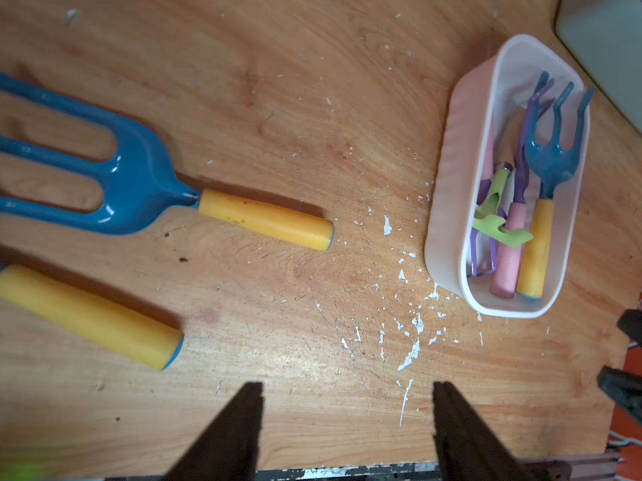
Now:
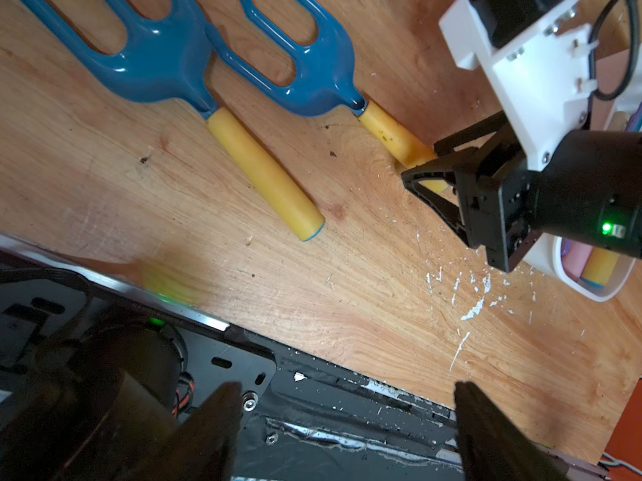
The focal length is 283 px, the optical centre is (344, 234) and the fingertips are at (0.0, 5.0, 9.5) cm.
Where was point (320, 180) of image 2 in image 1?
[175, 291]
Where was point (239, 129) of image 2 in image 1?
[36, 279]
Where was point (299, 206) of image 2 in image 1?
[137, 336]
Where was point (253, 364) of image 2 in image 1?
out of view
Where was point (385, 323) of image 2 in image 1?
[305, 408]
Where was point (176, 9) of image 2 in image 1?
out of view
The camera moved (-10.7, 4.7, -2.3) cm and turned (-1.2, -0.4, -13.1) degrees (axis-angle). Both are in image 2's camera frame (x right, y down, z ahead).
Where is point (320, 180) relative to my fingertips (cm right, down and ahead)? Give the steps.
In image 1: (175, 291)
Lens distortion: small
With the camera's turn undone = (175, 291) rotated by (1.2, 0.4, 13.1) degrees = (170, 245)
Parallax in x = 170 − 320 = -150 px
Pixels from centre = 170 − 344 = -174 px
Depth = (focal length × move right − pixels from centre × move ahead) / parallax = (283 × (-10.7) − (-174) × (-2.3)) / (-150) = (-3028.1 − 400.2) / (-150) = -3428.3 / (-150) = 22.9 cm
Right of the camera ≈ -1.9 cm
Down from the camera ≈ -4.1 cm
From the fingertips = (right, down, depth) − fingertips = (-1.9, -4.1, 22.9) − (0.0, 5.0, 9.5) = (-1.9, -9.1, 13.4) cm
Between the fingers? no
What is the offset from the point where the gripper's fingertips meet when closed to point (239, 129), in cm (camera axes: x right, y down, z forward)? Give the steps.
In image 1: (36, 279)
Lens distortion: small
With the camera's turn undone = (36, 279) rotated by (1.2, 0.4, 13.1) degrees = (39, 203)
Parallax in x = 39 − 239 = -200 px
Pixels from centre = 39 − 344 = -305 px
Depth = (focal length × move right − pixels from centre × move ahead) / parallax = (283 × (-10.7) − (-305) × (-2.3)) / (-200) = (-3028.1 − 701.5) / (-200) = -3729.6 / (-200) = 18.6 cm
Right of the camera ≈ -6.9 cm
Down from the camera ≈ -6.5 cm
From the fingertips = (right, down, depth) − fingertips = (-6.9, -6.5, 18.6) − (0.0, 5.0, 9.5) = (-6.9, -11.5, 9.1) cm
Between the fingers? no
